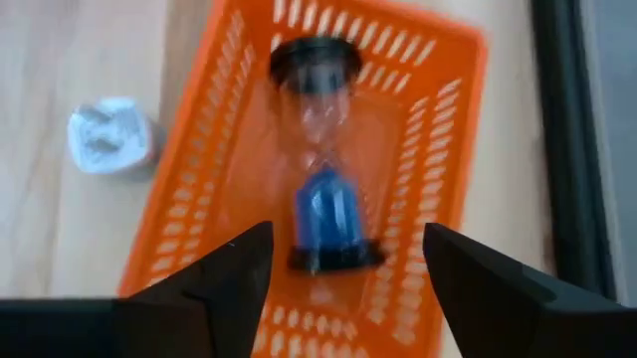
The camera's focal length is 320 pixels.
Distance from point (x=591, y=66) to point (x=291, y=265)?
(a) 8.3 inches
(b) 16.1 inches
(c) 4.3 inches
a
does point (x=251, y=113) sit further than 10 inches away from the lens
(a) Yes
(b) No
b
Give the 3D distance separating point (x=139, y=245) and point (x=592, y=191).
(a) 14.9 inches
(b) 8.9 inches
b
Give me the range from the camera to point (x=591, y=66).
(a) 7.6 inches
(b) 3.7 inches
a
